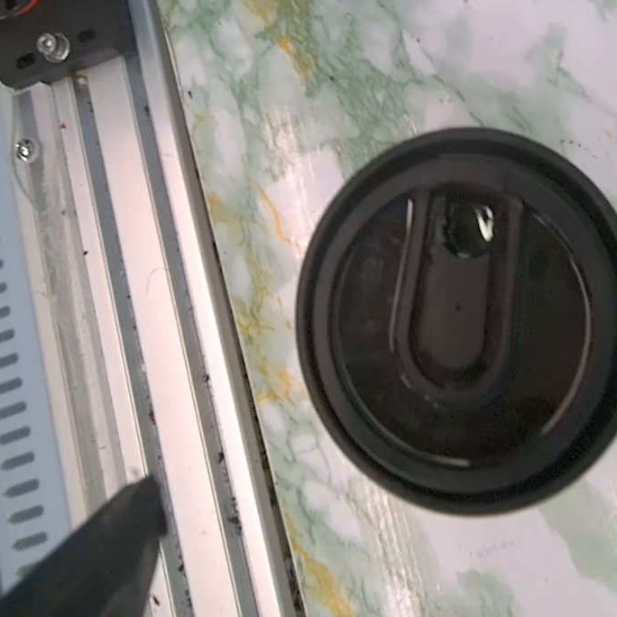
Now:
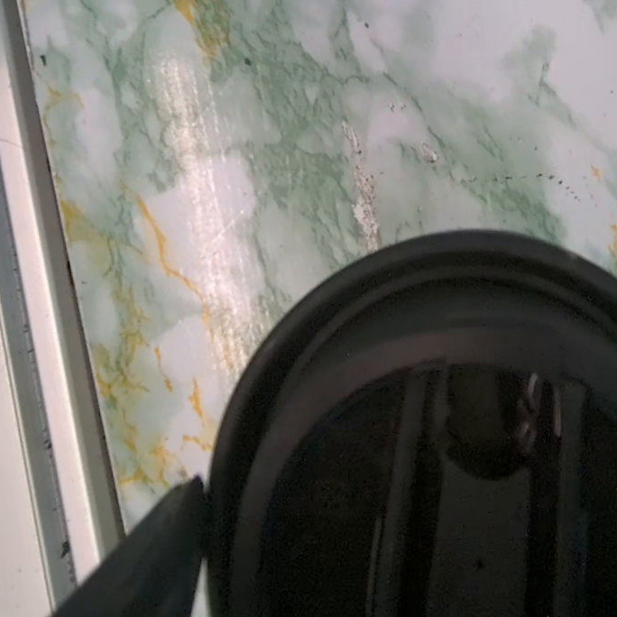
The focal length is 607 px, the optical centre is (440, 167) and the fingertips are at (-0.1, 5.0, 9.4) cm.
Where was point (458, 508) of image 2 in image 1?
[446, 276]
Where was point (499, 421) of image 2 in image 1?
[478, 235]
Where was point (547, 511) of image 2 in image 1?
[500, 275]
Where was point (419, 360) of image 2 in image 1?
[420, 182]
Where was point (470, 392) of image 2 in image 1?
[460, 220]
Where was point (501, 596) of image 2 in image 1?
[470, 324]
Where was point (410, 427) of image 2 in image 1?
[418, 228]
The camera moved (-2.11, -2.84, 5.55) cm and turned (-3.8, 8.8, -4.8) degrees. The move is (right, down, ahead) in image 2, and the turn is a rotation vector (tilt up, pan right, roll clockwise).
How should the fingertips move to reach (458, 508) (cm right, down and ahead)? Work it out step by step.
Match in image 1: (446, 276)
Lens distortion: small
With the camera's turn undone = (446, 276) rotated by (3.8, -8.8, 4.8) degrees = (345, 232)
Shift in y = 232 − 508 = -276 px
Pixels from centre = 232 − 167 = 65 px
Depth = (focal length × move down − pixels from centre × move ahead) ÷ shift = (607 × (-2.84) − 65 × 5.55) ÷ (-276) = (-1723.88 − 360.75) ÷ (-276) = -2084.63 ÷ (-276) = 7.6 cm
Right of the camera ≈ 0.2 cm
Down from the camera ≈ 4.0 cm
From the fingertips = (right, down, depth) − fingertips = (0.2, 4.0, 7.6) − (-0.1, 5.0, 9.4) = (0.3, -1.0, -1.8) cm
Would the fingertips close on that exact spot? maybe
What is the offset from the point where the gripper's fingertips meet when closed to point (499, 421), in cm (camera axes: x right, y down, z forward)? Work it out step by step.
Match in image 1: (478, 235)
Lens distortion: small
With the camera's turn undone = (478, 235) rotated by (3.8, -8.8, 4.8) degrees = (381, 194)
Shift in y = 194 − 421 = -227 px
Pixels from centre = 194 − 167 = 27 px
Depth = (focal length × move down − pixels from centre × move ahead) ÷ shift = (607 × (-2.84) − 27 × 5.55) ÷ (-227) = (-1723.88 − 149.85) ÷ (-227) = -1873.73 ÷ (-227) = 8.3 cm
Right of the camera = (x − centre x) × depth ÷ focal length = (499 − 440) × 8.3 ÷ 607 = 0.8 cm
Down from the camera = (y − centre y) × depth ÷ focal length = (421 − 167) × 8.3 ÷ 607 = 3.5 cm
From the fingertips = (right, down, depth) − fingertips = (0.8, 3.5, 8.3) − (-0.1, 5.0, 9.4) = (0.9, -1.5, -1.1) cm
Would the fingertips close on that exact spot? no
